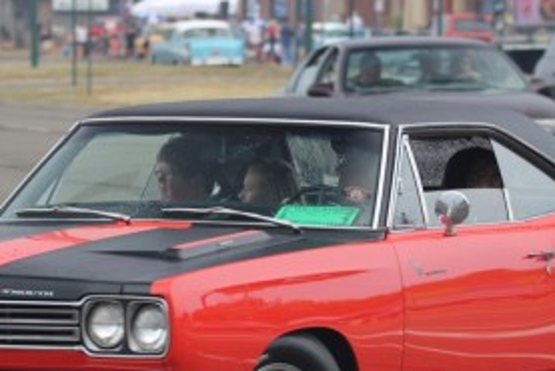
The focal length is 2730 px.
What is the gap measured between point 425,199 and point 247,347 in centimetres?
154

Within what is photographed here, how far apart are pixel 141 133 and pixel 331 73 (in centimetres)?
1559

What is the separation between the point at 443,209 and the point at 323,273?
83 cm

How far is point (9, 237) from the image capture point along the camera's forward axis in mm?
9544

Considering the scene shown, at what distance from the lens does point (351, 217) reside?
976 centimetres

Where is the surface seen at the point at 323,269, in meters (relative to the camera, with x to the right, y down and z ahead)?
(0.15, 0.28, 9.15)

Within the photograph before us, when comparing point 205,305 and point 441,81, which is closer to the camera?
point 205,305

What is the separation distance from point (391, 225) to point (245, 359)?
4.01 feet

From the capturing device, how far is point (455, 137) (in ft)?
34.5

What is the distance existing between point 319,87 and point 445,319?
15403mm

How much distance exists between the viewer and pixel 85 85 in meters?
67.8

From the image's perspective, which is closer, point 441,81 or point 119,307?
point 119,307

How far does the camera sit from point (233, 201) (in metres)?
9.94

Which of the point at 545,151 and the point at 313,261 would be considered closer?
the point at 313,261

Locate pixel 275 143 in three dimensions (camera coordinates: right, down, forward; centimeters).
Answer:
(-1, -16, 1011)

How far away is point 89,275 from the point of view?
341 inches

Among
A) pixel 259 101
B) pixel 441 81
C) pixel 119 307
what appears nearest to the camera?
pixel 119 307

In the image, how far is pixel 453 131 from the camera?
1047 centimetres

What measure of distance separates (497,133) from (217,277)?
89.2 inches

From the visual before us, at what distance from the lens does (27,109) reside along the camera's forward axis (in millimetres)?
53674

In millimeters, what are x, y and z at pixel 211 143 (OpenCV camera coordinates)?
(-247, -157, 10171)

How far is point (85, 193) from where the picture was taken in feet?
33.5

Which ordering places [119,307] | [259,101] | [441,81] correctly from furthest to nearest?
[441,81]
[259,101]
[119,307]
